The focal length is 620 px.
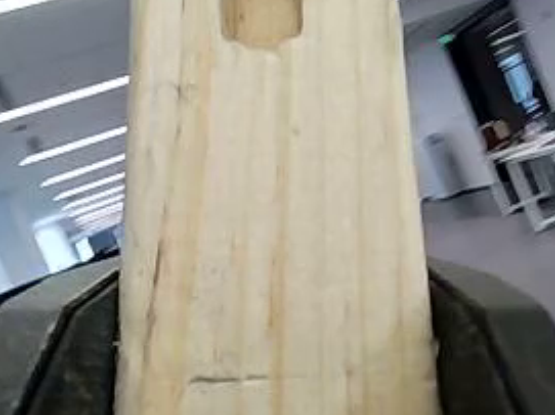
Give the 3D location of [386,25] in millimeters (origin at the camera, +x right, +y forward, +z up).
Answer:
(16, 91, 26)

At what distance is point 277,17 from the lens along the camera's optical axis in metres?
0.099

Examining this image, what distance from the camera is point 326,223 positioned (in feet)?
0.259

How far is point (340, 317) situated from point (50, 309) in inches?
1.34

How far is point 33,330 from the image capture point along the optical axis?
0.226 ft

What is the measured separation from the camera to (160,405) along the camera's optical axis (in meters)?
0.070

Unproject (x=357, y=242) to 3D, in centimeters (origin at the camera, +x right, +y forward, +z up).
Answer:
(1.0, 7.8, -0.4)

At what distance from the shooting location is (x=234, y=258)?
77 mm

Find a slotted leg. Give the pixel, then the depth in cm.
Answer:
(269, 115), 8.5 cm

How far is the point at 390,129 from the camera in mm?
86

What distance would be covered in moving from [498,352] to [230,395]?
0.097 ft

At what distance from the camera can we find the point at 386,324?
7.4cm

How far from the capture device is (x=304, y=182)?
8.1 centimetres
